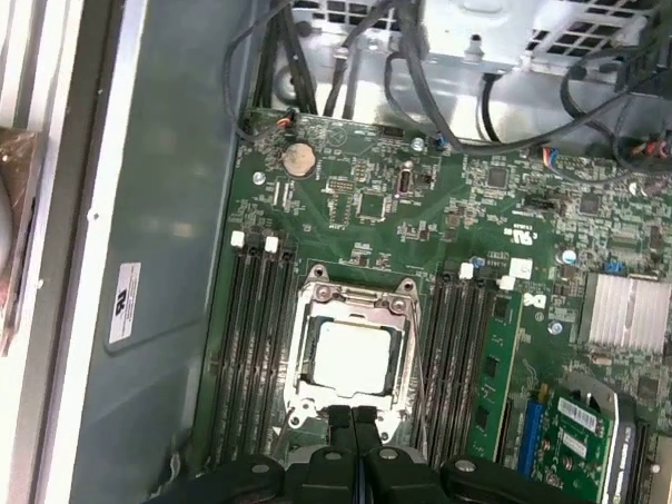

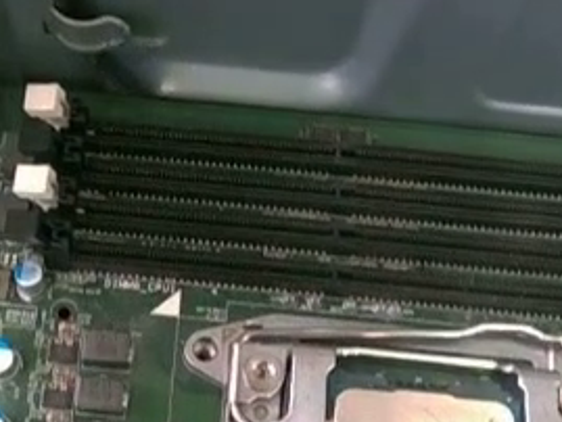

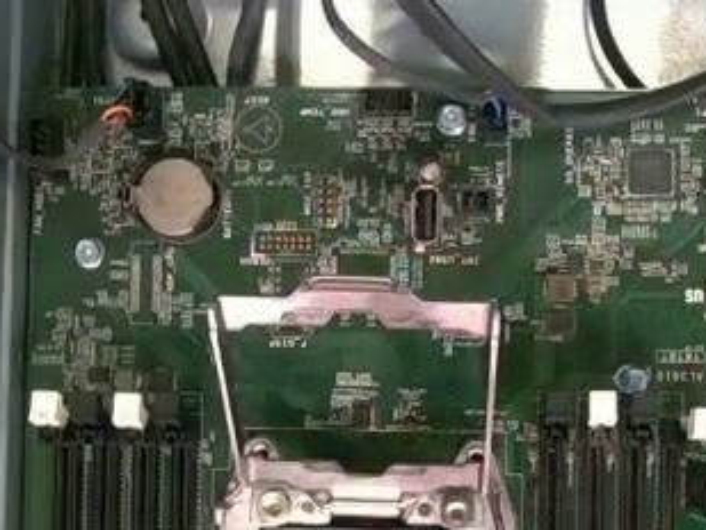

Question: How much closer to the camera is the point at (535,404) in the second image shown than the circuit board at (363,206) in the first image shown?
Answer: 9.3 centimeters

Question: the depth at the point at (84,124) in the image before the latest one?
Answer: approx. 18.9 centimeters

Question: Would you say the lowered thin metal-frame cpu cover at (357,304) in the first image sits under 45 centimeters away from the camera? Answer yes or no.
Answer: yes

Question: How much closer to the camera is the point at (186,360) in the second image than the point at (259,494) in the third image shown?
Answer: 5.0 centimeters

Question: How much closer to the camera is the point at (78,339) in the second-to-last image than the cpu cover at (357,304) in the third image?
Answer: 5.5 centimeters

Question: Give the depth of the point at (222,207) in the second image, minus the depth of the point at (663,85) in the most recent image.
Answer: -5.1 centimeters

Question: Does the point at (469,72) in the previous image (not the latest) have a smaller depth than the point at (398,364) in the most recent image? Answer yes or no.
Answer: yes

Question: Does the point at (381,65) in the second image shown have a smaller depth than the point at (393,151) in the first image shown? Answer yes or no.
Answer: yes

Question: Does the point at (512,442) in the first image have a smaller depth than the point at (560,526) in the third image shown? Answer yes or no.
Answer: no

